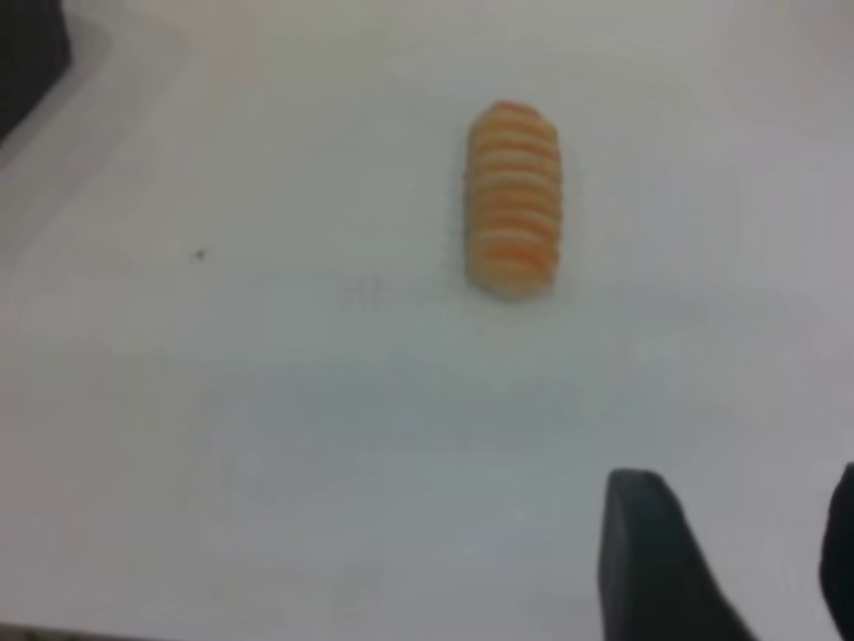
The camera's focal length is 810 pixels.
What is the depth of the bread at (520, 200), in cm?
52.6
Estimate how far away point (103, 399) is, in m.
0.501
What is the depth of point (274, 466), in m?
0.476
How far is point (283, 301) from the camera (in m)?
0.532
